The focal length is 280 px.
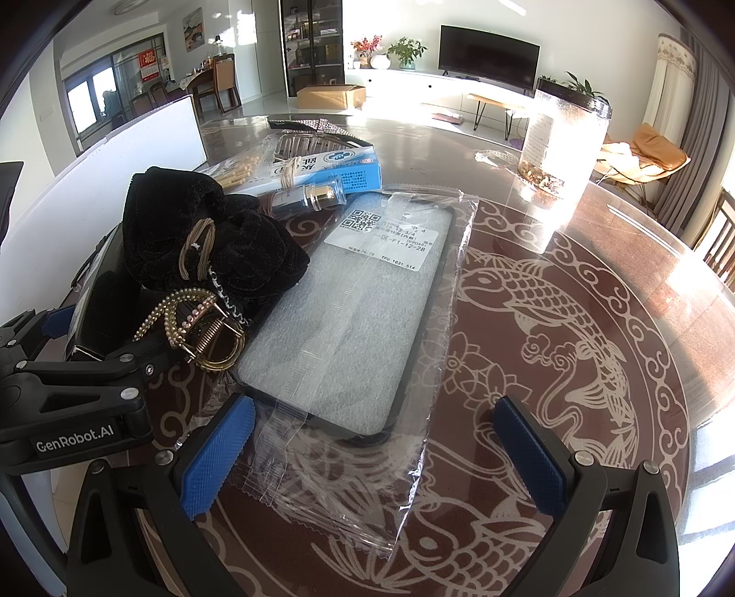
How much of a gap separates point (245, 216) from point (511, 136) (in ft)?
6.59

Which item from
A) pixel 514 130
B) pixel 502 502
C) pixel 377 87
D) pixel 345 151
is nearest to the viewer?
pixel 502 502

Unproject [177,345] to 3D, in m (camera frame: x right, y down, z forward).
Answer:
(-0.081, 0.013, 0.095)

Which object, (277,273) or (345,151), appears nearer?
(277,273)

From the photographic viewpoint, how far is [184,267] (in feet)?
0.31

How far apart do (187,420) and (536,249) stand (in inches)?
9.67

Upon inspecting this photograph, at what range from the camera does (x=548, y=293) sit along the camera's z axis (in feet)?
0.52

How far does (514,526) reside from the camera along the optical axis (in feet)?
0.28

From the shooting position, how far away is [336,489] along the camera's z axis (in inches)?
3.84

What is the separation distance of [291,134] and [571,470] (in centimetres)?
24.5

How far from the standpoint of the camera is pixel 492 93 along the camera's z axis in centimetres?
133.2

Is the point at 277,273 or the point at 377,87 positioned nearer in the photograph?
the point at 277,273

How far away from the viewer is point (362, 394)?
103mm

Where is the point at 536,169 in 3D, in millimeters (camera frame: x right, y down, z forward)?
(158, -141, 216)

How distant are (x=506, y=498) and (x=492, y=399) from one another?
4.8 cm

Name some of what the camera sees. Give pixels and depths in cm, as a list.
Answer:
- bagged phone case [353, 322]: 12.1 cm
- desk [574, 322]: 14.4 cm

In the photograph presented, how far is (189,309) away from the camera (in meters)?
0.10

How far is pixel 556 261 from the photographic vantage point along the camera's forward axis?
176mm
